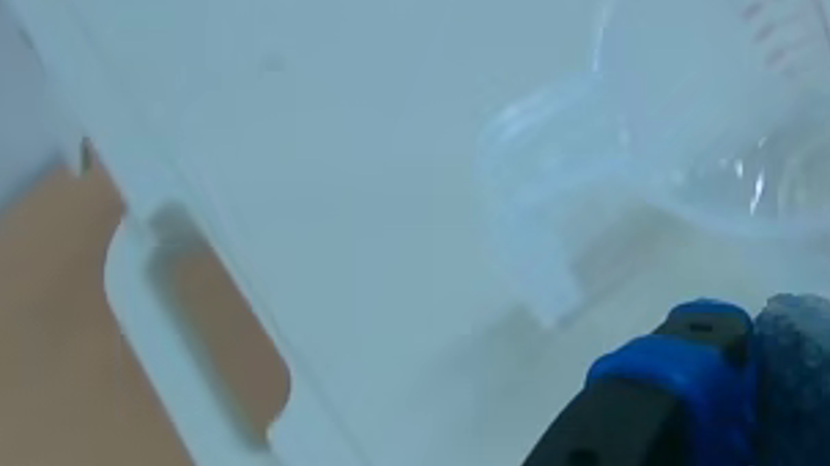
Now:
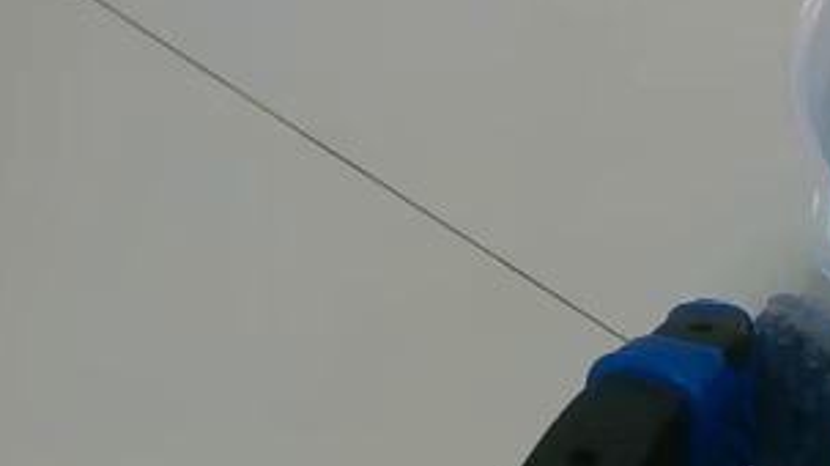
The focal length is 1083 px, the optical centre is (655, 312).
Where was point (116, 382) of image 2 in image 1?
out of view
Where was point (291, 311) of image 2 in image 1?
out of view
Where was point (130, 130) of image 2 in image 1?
out of view
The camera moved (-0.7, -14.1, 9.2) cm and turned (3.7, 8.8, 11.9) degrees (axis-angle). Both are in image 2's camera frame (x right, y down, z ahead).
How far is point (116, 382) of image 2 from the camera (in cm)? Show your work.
Match in image 1: out of view, so can't triangulate
Estimated depth ≈ 30.5 cm
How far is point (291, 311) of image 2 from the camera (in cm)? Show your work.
Match in image 1: out of view, so can't triangulate
Estimated depth ≈ 30.1 cm
